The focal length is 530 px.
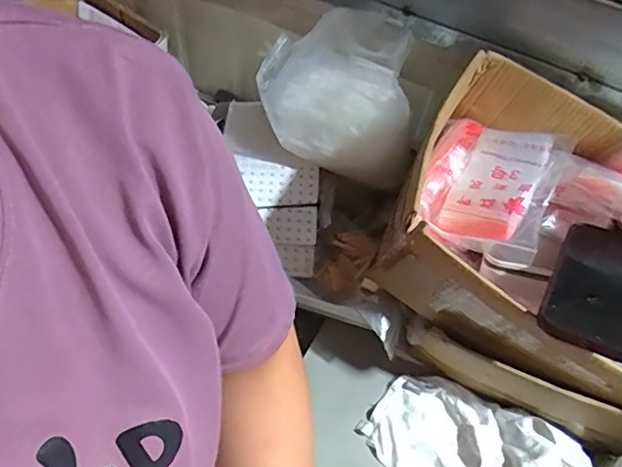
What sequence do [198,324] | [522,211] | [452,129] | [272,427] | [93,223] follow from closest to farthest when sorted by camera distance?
[93,223], [198,324], [272,427], [522,211], [452,129]

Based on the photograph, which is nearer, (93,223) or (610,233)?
(93,223)

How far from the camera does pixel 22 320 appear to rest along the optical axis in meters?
0.21

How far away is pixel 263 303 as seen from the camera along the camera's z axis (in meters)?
0.38

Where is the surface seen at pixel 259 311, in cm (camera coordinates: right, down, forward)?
(-3.6, 5.5, 37.4)

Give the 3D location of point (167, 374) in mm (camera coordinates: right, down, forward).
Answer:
(-69, 68, 257)

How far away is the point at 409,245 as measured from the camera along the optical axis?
18.08 inches

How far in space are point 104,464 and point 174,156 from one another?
14.6 centimetres

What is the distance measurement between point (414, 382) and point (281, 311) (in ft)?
0.88

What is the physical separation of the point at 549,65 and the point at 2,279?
566mm

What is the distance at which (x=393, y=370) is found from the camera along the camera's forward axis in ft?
2.08

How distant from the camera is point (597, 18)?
0.50 metres

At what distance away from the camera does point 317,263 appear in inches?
24.51

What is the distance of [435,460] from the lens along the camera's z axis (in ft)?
1.84

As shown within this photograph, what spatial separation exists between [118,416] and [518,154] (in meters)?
0.46

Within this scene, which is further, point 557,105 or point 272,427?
point 557,105

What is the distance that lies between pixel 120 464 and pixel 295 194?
0.42 metres

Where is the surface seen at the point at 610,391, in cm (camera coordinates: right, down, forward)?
(26.8, 14.1, 47.5)

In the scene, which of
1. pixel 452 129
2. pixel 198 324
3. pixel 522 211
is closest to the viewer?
pixel 198 324

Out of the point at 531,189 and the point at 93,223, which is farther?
the point at 531,189

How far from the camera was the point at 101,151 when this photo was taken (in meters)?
0.22

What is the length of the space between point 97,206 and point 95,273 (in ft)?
0.09

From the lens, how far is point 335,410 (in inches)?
23.08
